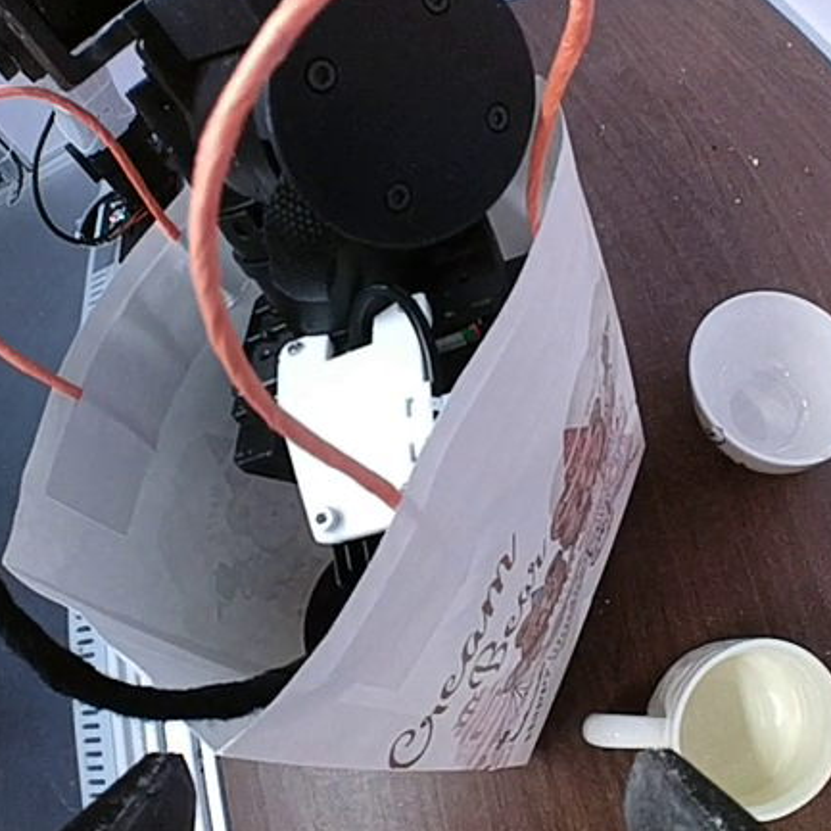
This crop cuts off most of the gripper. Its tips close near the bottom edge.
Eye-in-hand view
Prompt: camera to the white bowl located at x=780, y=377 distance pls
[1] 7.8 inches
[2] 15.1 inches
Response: 2

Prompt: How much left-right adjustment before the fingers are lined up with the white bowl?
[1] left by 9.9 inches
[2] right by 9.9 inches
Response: 2

